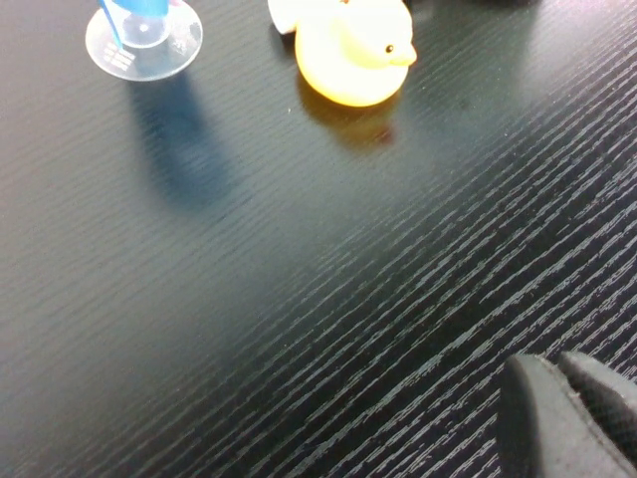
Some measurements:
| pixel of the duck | (353, 51) |
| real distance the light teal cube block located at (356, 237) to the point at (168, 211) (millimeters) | no light teal cube block in view |
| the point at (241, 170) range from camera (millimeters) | 242 |
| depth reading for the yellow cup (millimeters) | no yellow cup visible |
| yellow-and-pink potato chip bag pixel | not in the image |
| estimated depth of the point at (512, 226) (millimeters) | 235 |
